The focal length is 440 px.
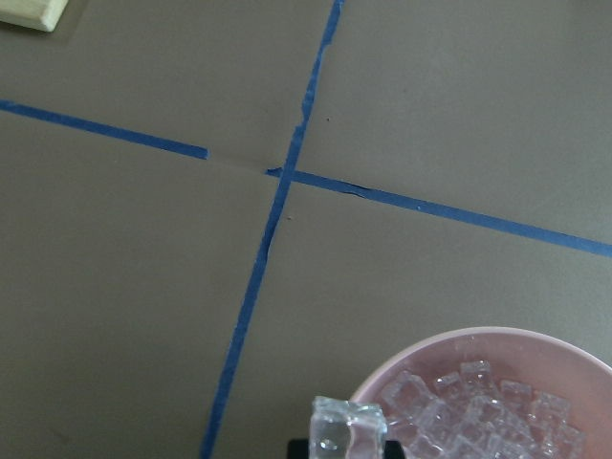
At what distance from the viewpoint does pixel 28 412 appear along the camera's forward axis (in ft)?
1.100

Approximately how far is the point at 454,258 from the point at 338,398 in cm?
14.3

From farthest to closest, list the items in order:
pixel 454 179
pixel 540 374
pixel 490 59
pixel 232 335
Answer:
1. pixel 490 59
2. pixel 454 179
3. pixel 232 335
4. pixel 540 374

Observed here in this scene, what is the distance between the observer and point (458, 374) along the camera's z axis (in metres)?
0.300

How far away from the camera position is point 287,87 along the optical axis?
15.76 inches

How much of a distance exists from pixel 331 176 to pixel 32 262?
10.18 inches

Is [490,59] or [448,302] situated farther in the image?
[490,59]

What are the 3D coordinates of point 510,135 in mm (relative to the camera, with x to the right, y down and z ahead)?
(175, -80, 382)

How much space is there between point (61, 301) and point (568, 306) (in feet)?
1.318

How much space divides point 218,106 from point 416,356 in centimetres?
26.9

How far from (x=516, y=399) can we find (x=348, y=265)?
0.149 m

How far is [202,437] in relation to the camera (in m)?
0.328

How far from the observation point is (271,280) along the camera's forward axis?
0.356 m

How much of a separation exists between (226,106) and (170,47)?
8.4 cm

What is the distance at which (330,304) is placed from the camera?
349 millimetres

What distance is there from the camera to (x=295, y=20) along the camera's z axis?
0.419 m

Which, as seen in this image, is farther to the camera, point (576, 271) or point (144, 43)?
point (144, 43)

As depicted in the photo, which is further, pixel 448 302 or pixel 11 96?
pixel 11 96

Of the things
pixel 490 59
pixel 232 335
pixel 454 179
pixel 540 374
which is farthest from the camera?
pixel 490 59

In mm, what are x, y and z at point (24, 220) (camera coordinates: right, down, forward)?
(-241, -6, 375)

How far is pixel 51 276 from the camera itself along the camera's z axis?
36.2 centimetres

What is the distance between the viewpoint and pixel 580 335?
1.108 ft

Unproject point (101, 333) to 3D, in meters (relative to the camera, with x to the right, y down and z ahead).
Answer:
(-0.162, 0.083, 0.349)
